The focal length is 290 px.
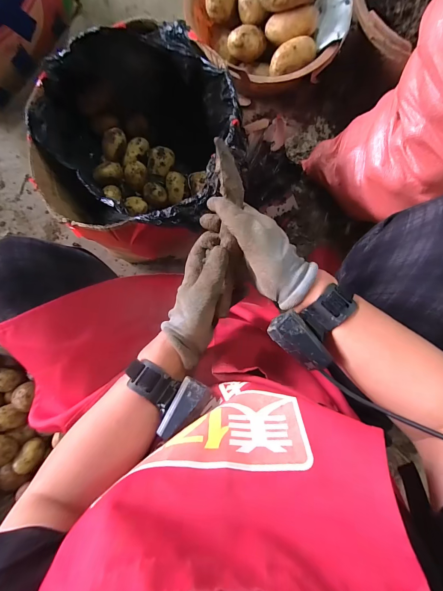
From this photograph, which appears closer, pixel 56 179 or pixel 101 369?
pixel 101 369

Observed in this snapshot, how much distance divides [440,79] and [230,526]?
568 millimetres

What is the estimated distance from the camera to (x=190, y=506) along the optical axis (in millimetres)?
194

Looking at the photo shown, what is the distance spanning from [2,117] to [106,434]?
110.4cm

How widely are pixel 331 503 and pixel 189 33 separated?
0.759 meters

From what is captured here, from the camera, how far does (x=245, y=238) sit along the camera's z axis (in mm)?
309

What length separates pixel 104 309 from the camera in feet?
1.292

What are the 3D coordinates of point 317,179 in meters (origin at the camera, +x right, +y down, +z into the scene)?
(0.248, -0.300, 0.739)

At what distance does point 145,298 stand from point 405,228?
1.208 ft

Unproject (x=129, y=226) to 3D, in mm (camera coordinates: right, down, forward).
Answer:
(-175, -131, 546)

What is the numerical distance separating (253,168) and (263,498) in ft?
2.035

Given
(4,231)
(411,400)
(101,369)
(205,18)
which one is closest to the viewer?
(411,400)

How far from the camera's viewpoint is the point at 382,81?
70.3cm

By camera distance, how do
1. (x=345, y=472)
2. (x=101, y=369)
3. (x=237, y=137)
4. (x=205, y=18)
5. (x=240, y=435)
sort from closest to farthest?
(x=345, y=472)
(x=240, y=435)
(x=101, y=369)
(x=237, y=137)
(x=205, y=18)

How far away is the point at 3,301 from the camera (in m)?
0.356

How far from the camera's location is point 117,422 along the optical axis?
1.027 ft

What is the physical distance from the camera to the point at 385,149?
0.563 meters

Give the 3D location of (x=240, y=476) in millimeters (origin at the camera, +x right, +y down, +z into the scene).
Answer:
(15, 139, 220)

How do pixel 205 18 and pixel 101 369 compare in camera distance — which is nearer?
pixel 101 369

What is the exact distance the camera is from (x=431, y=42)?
15.22 inches

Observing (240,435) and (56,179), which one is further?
(56,179)

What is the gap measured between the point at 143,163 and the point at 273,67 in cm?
39.7

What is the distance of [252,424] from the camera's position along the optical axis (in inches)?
10.31
